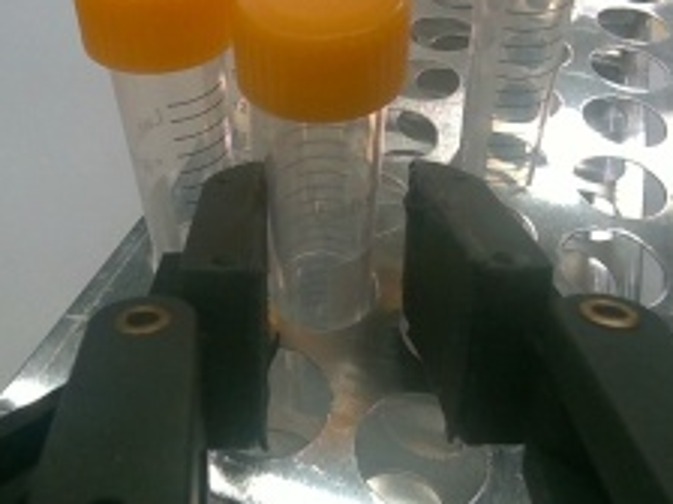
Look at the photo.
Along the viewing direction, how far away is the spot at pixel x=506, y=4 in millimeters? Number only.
108
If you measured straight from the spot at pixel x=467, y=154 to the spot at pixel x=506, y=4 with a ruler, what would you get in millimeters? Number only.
34
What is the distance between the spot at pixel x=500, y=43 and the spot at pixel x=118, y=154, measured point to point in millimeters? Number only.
175
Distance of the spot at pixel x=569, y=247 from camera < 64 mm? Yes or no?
No.
